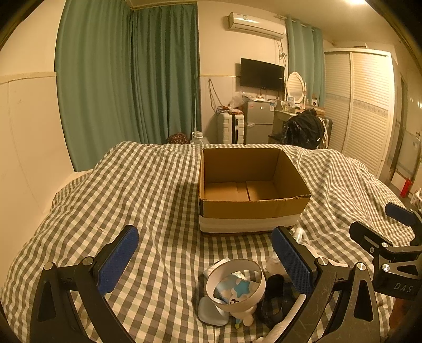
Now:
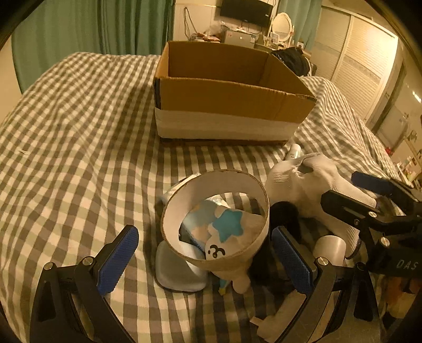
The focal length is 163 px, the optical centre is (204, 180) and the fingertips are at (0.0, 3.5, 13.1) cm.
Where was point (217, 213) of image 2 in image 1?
[237, 282]
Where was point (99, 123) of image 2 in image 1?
[155, 214]
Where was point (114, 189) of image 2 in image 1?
[172, 265]
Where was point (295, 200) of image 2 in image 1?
[284, 273]
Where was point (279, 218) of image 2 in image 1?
[273, 283]
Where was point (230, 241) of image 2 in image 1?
[242, 297]
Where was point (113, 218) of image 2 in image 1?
[174, 283]
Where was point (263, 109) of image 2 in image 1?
[270, 213]
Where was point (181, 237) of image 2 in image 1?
[215, 295]
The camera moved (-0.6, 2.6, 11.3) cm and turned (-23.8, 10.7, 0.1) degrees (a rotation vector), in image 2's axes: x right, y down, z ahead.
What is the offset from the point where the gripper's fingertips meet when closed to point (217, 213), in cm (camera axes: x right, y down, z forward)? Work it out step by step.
Same point in image 1: (237, 282)
Lens distortion: too large to triangulate
Estimated depth ≈ 14.2 cm
Right of the camera = (x − centre x) × depth ÷ focal length = (217 − 204) × 14.2 ÷ 163 = 1.1 cm
Down from the camera = (y − centre y) × depth ÷ focal length = (213 − 180) × 14.2 ÷ 163 = 2.9 cm
From the fingertips = (right, down, depth) − fingertips = (1.1, 2.9, 14.2) − (0.0, 3.5, 13.1) = (1.1, -0.6, 1.1) cm
If I closed now, would that point be between the fingertips? maybe
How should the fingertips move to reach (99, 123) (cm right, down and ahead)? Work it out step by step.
Same point in image 1: (155, 214)
Lens distortion: too large to triangulate
Estimated depth ≈ 20.5 cm
Right of the camera ≈ -16.4 cm
Down from the camera ≈ -9.0 cm
From the fingertips = (right, down, depth) − fingertips = (-16.4, -9.0, 20.5) − (0.0, 3.5, 13.1) = (-16.4, -12.5, 7.4) cm
If I closed now, would that point be between the fingertips? no
